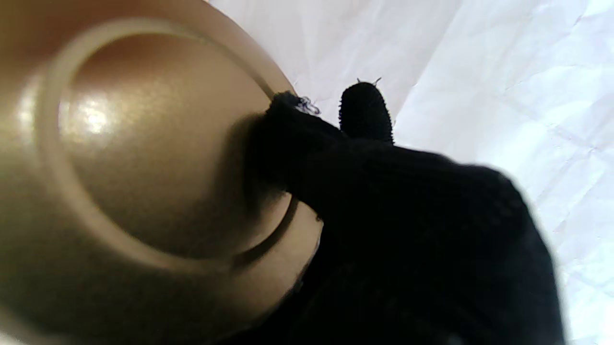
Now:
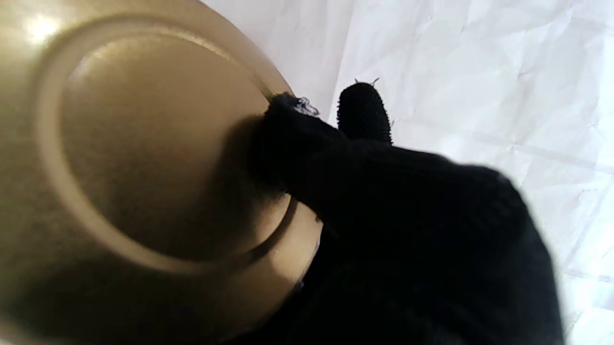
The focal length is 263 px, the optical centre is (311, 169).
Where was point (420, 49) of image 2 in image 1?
[528, 32]
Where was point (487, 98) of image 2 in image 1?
[580, 96]
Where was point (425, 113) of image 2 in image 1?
[515, 96]
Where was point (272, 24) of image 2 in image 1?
out of view
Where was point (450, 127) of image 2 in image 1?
[535, 116]
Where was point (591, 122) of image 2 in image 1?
out of view
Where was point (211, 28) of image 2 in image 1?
moved
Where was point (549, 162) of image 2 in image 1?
out of view
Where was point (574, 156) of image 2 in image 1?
out of view
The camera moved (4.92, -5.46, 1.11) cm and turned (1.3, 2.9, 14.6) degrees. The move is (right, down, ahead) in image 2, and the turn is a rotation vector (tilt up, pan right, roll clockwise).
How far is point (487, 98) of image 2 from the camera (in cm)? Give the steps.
Match in image 1: (580, 96)
Lens distortion: small
Corrected for the turn = (580, 96) rotated by (-1.3, -2.9, -14.6) degrees = (528, 45)
Shift in y = 45 − 98 = -53 px
Pixels from centre = 45 − 169 = -124 px
Depth = (focal length × move down − pixels from centre × move ahead) / shift = (263 × (-5.46) − (-124) × 1.11) / (-53) = (-1435.98 − (-137.64)) / (-53) = -1298.34 / (-53) = 24.5 cm
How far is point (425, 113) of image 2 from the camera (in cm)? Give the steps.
Match in image 1: (515, 96)
Lens distortion: small
Corrected for the turn = (515, 96) rotated by (-1.3, -2.9, -14.6) degrees = (470, 59)
Shift in y = 59 − 113 = -54 px
Pixels from centre = 59 − 169 = -110 px
Depth = (focal length × move down − pixels from centre × move ahead) / shift = (263 × (-5.46) − (-110) × 1.11) / (-54) = (-1435.98 − (-122.1)) / (-54) = -1313.88 / (-54) = 24.3 cm
